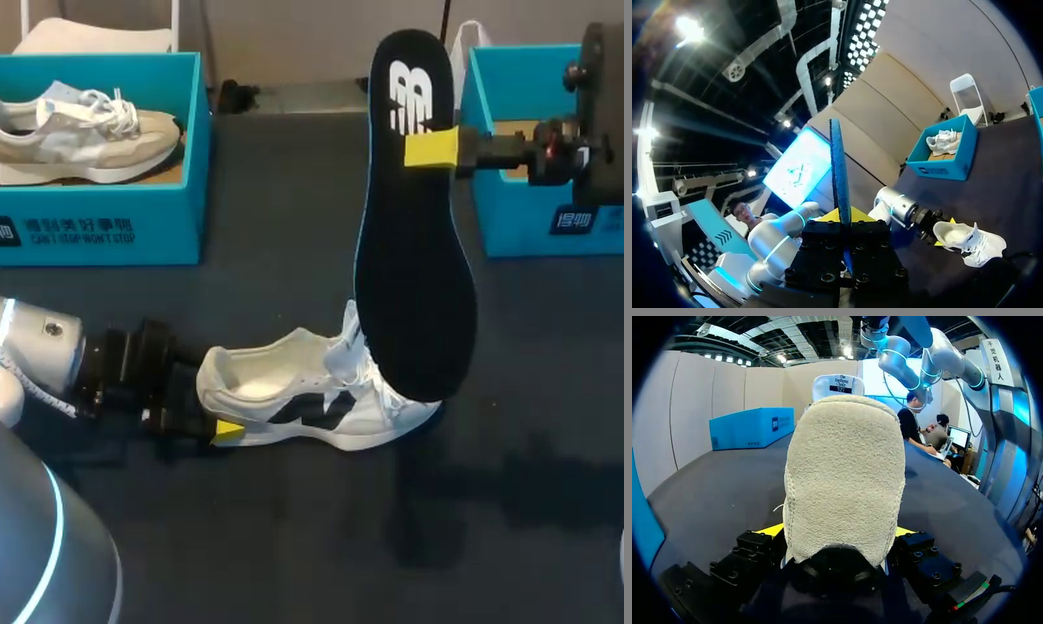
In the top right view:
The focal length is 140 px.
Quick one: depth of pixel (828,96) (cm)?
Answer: It's roughly 622.5 centimeters from the lens.
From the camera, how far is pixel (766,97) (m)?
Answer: The camera is 4.074 meters from pixel (766,97).
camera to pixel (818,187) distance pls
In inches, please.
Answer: The camera is 84.7 inches from pixel (818,187).
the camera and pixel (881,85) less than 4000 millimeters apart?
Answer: Yes.
